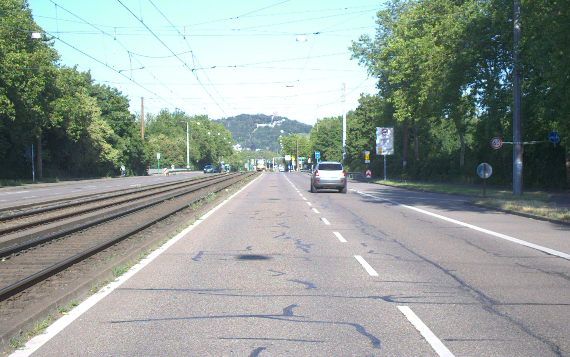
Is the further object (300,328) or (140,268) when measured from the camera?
(140,268)

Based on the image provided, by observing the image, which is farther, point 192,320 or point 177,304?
point 177,304

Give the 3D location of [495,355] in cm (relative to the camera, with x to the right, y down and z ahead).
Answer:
(171, 144, 818)

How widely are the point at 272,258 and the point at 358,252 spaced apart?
1.89 metres

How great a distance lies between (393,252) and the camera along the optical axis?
17.5 meters

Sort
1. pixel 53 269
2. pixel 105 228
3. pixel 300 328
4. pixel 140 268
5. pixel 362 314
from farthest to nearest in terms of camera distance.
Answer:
pixel 105 228, pixel 53 269, pixel 140 268, pixel 362 314, pixel 300 328

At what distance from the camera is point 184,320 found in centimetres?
982

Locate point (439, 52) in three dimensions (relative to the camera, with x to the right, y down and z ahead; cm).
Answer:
(1086, -839, 7043)

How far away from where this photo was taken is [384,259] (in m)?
16.3

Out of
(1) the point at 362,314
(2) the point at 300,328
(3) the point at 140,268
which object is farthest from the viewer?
(3) the point at 140,268

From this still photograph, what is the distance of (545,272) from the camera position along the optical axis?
1461 centimetres

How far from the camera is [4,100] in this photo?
77131mm

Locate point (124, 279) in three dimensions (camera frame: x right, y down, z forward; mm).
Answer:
(-2032, 1327, 13070)

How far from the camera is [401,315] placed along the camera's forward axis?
10371mm

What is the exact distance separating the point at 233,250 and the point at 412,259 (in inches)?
125

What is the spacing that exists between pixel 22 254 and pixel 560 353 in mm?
11792

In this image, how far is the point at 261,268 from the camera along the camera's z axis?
1481 centimetres

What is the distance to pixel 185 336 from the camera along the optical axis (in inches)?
354

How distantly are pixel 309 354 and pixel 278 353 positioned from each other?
0.81 feet

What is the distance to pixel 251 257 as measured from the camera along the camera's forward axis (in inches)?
643

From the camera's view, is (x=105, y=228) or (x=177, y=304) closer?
(x=177, y=304)

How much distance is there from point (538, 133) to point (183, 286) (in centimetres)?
5092

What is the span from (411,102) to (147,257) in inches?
2413
